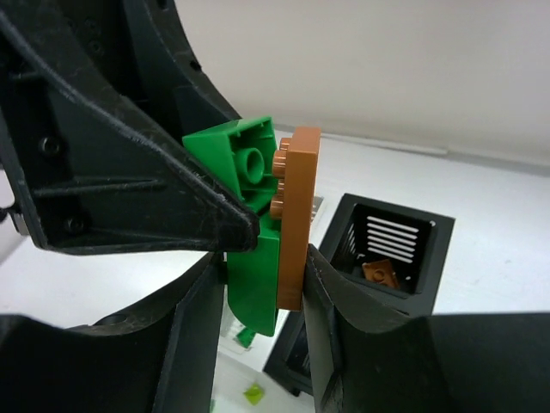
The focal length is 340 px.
Tell me the distance between the black bin at (x=400, y=212) and the orange plate at (x=296, y=215). Use inches. Digits only.
Answer:
9.3
The black bin at (x=400, y=212) and the green brick at (x=254, y=287): which is further from the camera?
Answer:
black bin
What is the distance between the camera and the point at (x=3, y=232) (inches)? Digits only.
Answer:
23.3
nearer the camera? the point at (x=287, y=396) or the orange plate at (x=296, y=215)
Answer:
orange plate at (x=296, y=215)
need distance the green brick at (x=254, y=287) to the point at (x=27, y=173)
Use inches. Digits only.
Answer:
3.4
what is distance of the point at (x=235, y=259) to the camera
Use inches. Digits only.
Answer:
4.9
Which of the point at (x=27, y=173) and the point at (x=471, y=153) is the camera farther from?
Answer:
point at (x=471, y=153)
Quick one: the point at (x=138, y=188) nearer the lens than the point at (x=3, y=270)? Answer yes or no.
Answer:
Yes.
